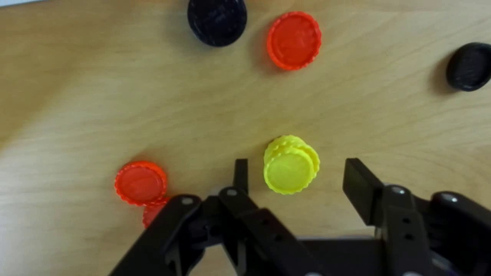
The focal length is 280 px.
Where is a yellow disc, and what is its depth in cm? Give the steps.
Position in the image: (289, 168)
Opposite edges: (266, 183), (311, 160)
Size in the image = sqrt((311 - 266)^2 + (183 - 160)^2) = 51 px
Actual size: about 3.2 cm
Depth = focal length * actual size / size in the image = 280 * 3.2 / 51 = 17.6 cm
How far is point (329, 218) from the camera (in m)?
0.227
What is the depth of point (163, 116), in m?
0.172
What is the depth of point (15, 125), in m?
0.160
